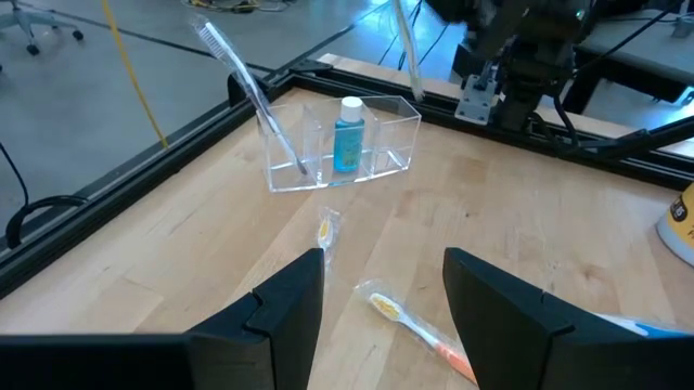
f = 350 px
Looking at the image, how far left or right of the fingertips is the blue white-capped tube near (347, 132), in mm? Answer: Left 14 millimeters
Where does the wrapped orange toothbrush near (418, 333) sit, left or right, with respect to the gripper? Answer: Right
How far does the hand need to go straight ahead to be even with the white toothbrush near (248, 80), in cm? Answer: 28.5 centimeters
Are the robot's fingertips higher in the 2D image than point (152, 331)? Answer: Yes
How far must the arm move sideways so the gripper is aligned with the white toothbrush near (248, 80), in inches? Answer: Left 4.5 inches
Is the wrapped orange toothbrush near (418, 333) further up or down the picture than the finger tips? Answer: Down
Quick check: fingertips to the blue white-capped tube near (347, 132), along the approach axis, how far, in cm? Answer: 29.8 centimeters
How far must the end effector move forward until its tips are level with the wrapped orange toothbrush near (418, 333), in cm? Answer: 13.6 centimeters
